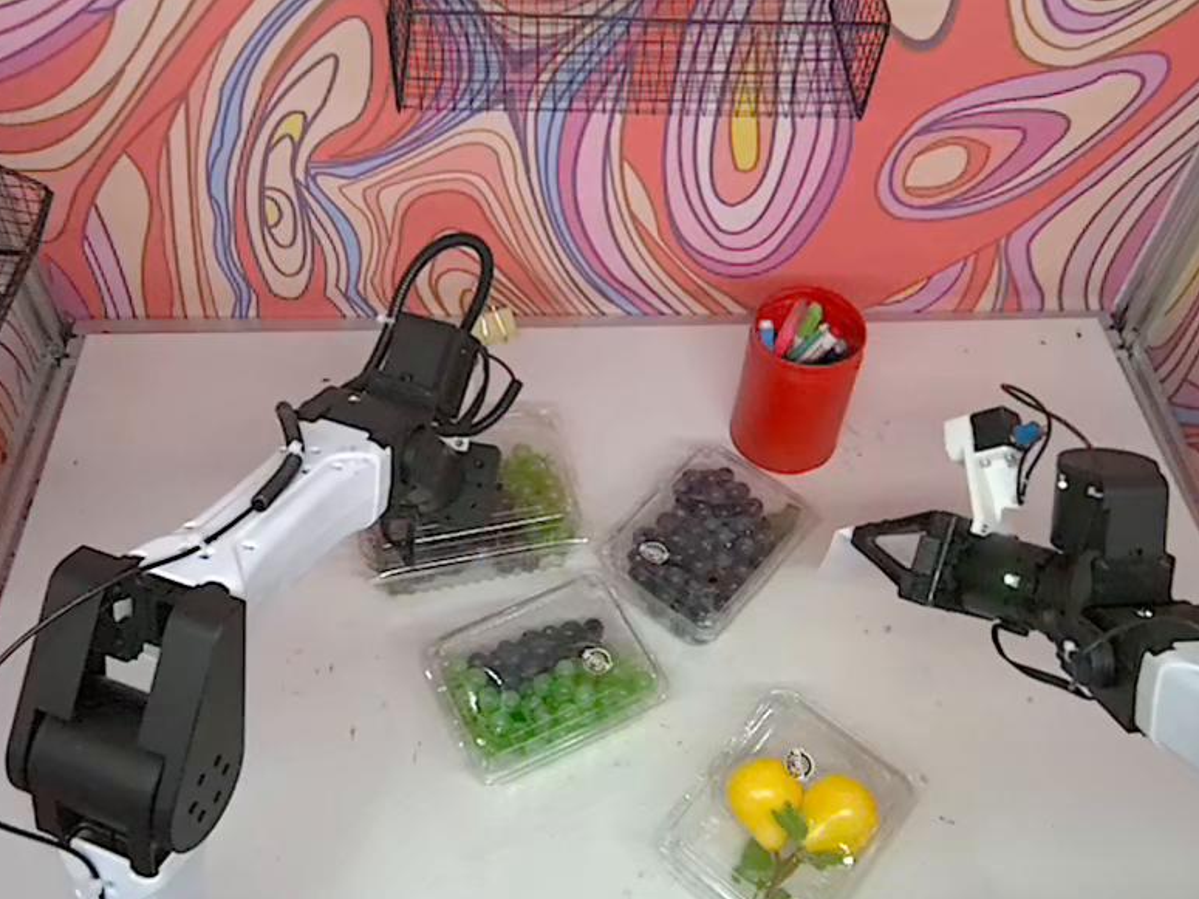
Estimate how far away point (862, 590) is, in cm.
102.4
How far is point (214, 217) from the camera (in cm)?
116.5
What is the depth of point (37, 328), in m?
1.230
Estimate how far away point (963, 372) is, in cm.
120.8
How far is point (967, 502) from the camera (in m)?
0.787
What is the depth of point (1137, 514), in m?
0.677
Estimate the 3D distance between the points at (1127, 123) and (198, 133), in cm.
88.7
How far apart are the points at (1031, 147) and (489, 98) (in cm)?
53.0
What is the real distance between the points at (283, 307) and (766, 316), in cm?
53.0
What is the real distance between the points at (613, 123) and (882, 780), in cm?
63.6
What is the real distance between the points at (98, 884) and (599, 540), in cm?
53.0
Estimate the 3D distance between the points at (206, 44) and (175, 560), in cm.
63.8
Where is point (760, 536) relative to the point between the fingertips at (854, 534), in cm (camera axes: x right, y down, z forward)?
-4.9, 1.3, 12.4
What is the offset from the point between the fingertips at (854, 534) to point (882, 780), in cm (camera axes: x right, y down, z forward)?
1.7, 18.4, -1.3
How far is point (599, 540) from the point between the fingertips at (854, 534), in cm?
22.7
